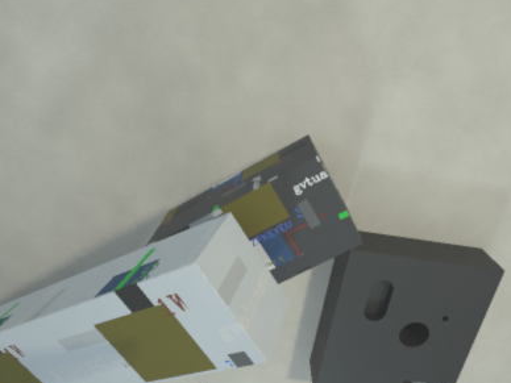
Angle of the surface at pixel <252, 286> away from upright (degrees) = 17
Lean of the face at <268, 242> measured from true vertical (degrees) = 90
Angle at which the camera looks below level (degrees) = 71
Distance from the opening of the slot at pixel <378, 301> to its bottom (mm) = 8
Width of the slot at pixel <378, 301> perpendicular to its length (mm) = 14
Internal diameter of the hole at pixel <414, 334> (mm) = 20
